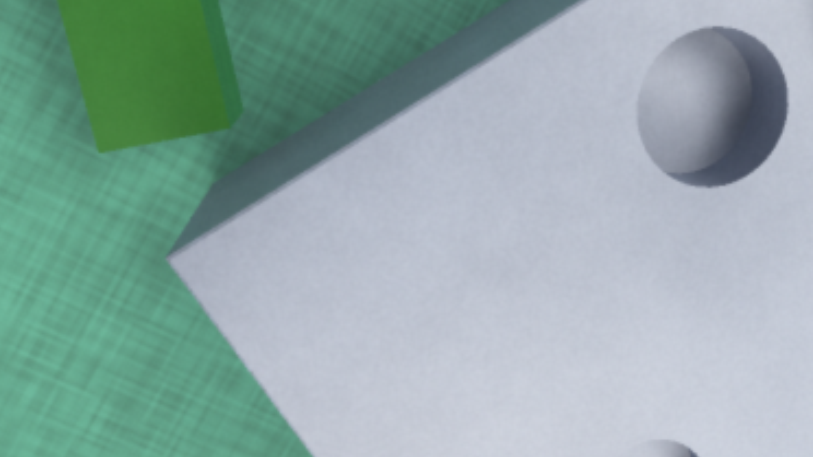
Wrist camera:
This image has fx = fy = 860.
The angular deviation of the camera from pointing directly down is 16 degrees.
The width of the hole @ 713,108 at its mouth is 2.4cm.
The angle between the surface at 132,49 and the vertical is 90 degrees.
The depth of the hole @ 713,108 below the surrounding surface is 1.1cm.
